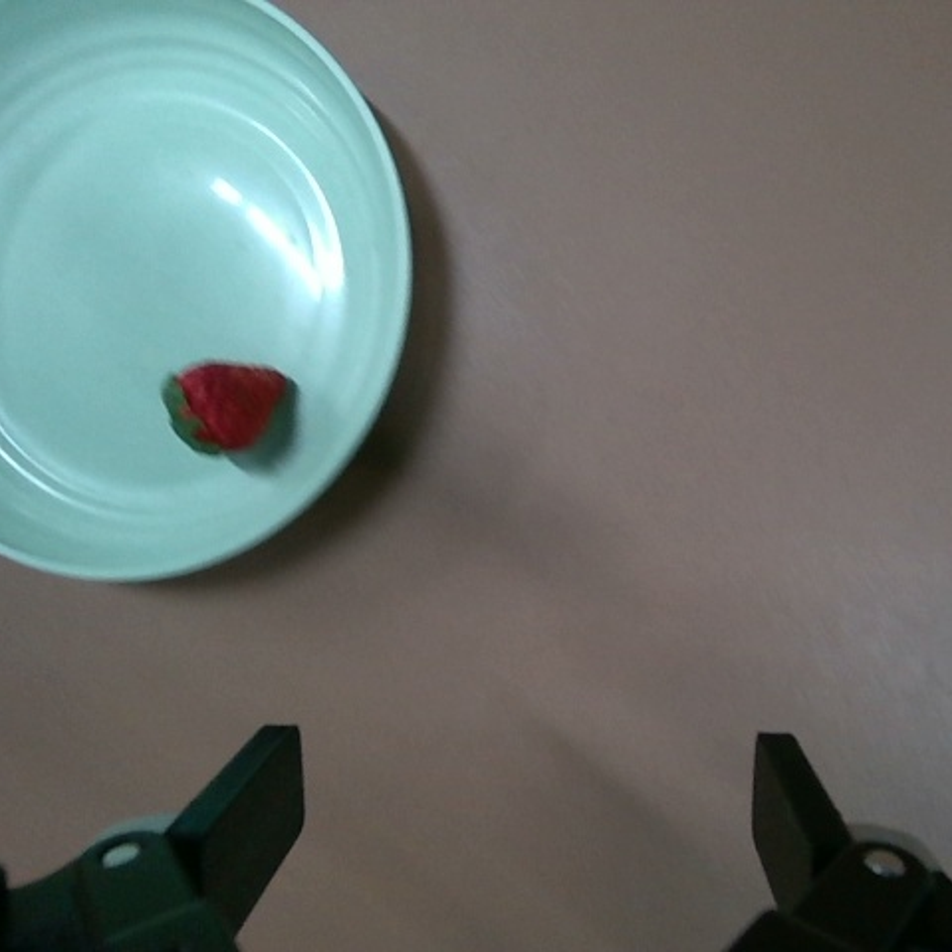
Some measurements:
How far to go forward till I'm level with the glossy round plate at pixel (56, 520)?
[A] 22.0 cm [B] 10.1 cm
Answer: [B]
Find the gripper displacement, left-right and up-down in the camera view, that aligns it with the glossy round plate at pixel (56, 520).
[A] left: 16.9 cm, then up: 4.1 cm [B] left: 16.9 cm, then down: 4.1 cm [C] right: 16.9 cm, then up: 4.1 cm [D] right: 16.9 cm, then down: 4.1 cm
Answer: [A]
